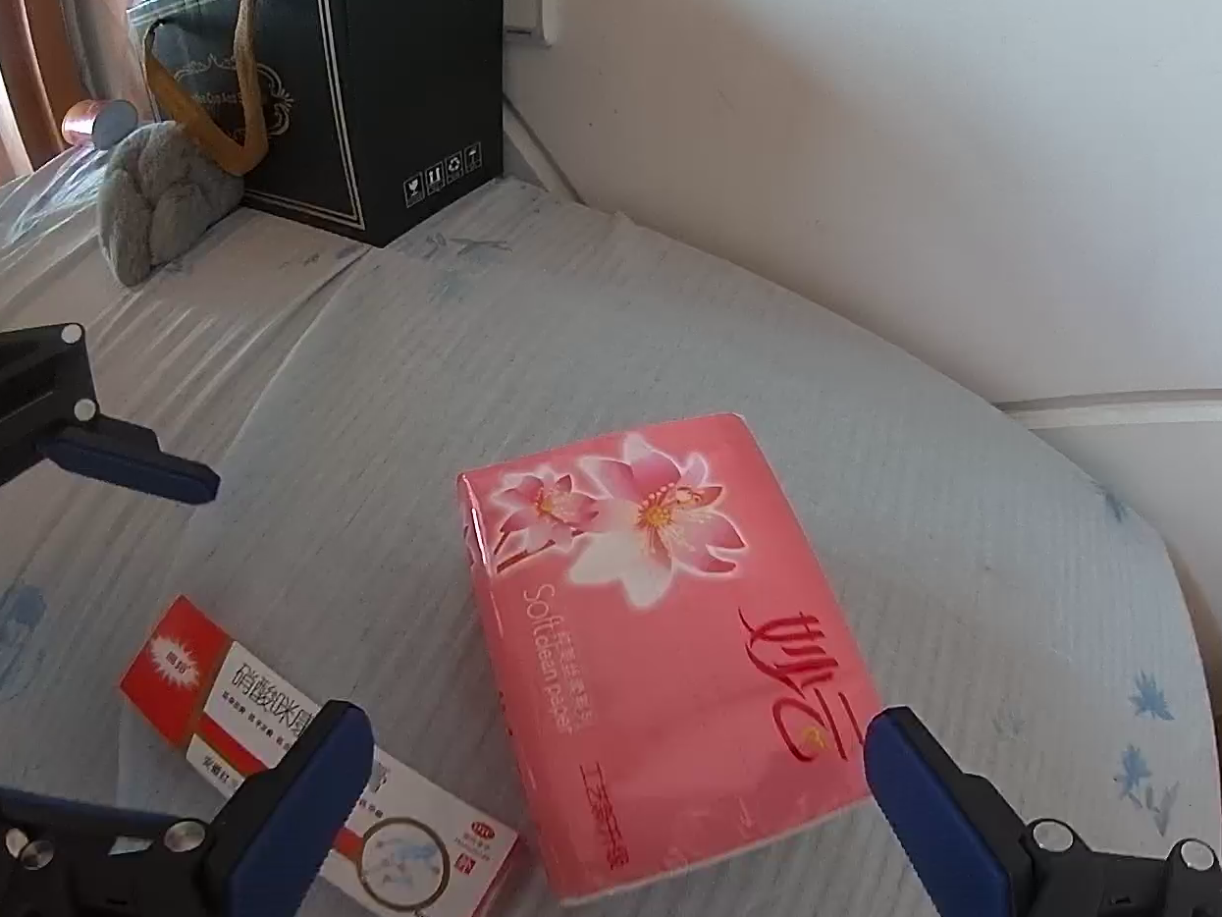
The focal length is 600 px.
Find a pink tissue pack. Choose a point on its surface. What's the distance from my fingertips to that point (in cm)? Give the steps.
Where the fingertips would meet: at (618, 703), depth ≈ 12.9 cm
Pink tissue pack: at (663, 648), depth ≈ 13.5 cm
Ahead = object depth − fingertip depth = 13.5 − 12.9 = 0.6 cm
Right of the fingertips ≈ 1.0 cm
Down from the fingertips ≈ -1.1 cm
Straight-line distance = √(ahead² + right² + down²) = √(0.6² + 1.0² + (-1.1)²) = 1.6 cm
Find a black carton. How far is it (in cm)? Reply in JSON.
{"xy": [378, 68], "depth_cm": 20.7}
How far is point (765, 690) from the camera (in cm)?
13.1
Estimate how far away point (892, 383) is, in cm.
26.8
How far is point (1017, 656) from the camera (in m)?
0.199
